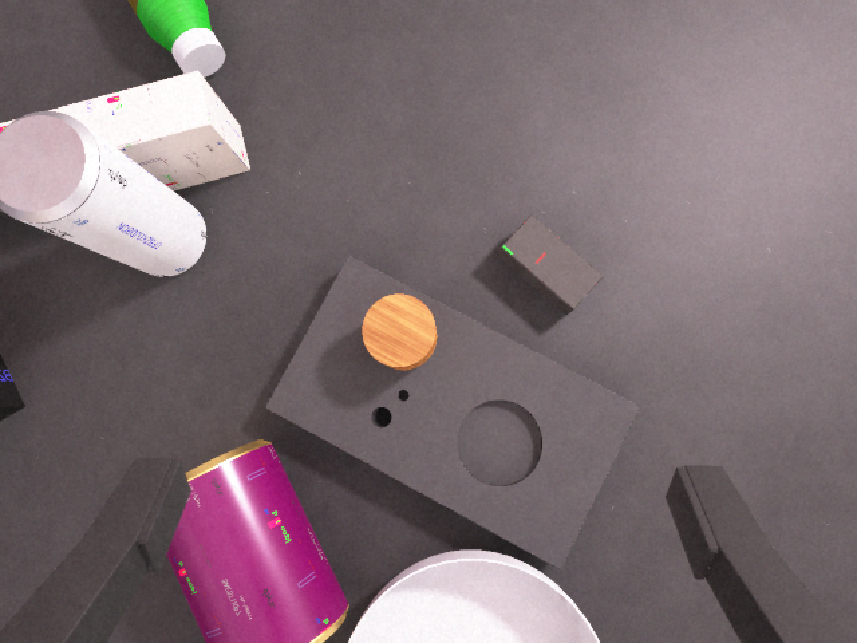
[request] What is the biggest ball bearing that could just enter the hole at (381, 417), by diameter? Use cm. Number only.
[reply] 1.2
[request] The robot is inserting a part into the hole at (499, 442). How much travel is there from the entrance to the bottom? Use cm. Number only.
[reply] 0.7
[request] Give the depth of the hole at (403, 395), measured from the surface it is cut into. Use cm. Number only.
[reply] 0.8
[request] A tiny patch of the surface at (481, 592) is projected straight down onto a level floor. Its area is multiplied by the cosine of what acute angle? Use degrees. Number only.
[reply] 0
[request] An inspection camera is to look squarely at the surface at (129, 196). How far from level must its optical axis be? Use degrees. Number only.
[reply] 0
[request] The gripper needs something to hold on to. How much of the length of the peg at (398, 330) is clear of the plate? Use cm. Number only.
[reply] 3.7
